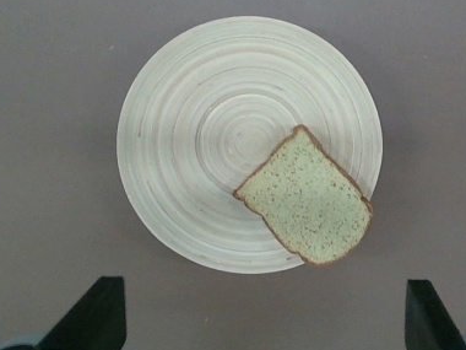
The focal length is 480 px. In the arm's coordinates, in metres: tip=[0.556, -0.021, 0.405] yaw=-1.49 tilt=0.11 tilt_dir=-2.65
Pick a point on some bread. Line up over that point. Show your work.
Bread: pixel (314, 208)
Spot straight below the gripper: (274, 99)
Offset right in the image ≈ 0.041 m
Offset up in the image ≈ -0.120 m
Image right, in the arm's axes = (cos(yaw), sin(yaw)) = (cos(-1.49), sin(-1.49)) = (0.081, -0.997)
Image up, in the arm's axes = (-sin(yaw), cos(yaw)) = (0.997, 0.081)
Move = offset right × image right + offset up × image up = 0.041 × (0.081, -0.997) + (-0.120) × (0.997, 0.081) = (-0.116, -0.051) m
Goal = tip + move = (0.556, -0.021) + (-0.116, -0.051) = (0.440, -0.072) m
Distance to move = √((-0.116)² + (-0.051)²) = 0.127 m
Lined up to begin with (within 0.02 m)? 0.127 ≥ 0.02, so no
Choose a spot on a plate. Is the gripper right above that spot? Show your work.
Plate: pixel (222, 93)
Spot straight below the gripper: (274, 99)
Offset right in the image ≈ -0.060 m
Offset up in the image ≈ 0.009 m
Image right, in the arm's axes = (cos(yaw), sin(yaw)) = (cos(-1.49), sin(-1.49)) = (0.081, -0.997)
Image up, in the arm's axes = (-sin(yaw), cos(yaw)) = (0.997, 0.081)
Move = offset right × image right + offset up × image up = -0.060 × (0.081, -0.997) + 0.009 × (0.997, 0.081) = (0.004, 0.061) m
Goal = tip + move = (0.556, -0.021) + (0.004, 0.061) = (0.560, 0.040) m
Distance to move = √(0.004² + 0.061²) = 0.061 m
Lined up (within 0.02 m)? 0.061 ≥ 0.02, so no
